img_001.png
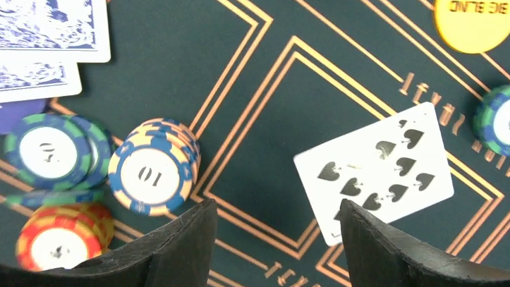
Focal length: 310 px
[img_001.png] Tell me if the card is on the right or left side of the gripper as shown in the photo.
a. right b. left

a

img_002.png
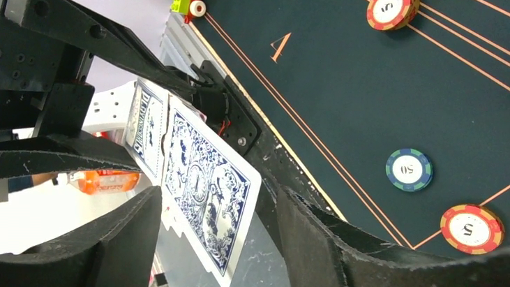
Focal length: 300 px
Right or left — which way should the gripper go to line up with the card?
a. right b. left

b

